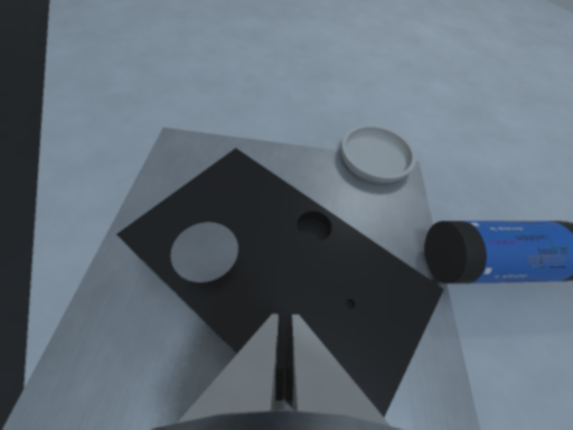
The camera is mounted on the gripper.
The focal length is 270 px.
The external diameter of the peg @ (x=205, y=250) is 42 millimetres.
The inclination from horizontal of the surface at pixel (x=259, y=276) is 0 degrees.
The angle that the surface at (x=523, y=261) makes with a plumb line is 48 degrees.
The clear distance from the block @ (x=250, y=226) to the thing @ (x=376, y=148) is 78 millimetres.
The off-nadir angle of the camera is 33 degrees.
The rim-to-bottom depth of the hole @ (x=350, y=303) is 5 millimetres.
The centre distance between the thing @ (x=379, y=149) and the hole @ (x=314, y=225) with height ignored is 136 millimetres.
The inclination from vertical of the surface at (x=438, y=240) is 0 degrees.
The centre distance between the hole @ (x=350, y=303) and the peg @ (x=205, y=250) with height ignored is 98 millimetres.
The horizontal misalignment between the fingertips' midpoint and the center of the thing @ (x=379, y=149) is 220 millimetres.
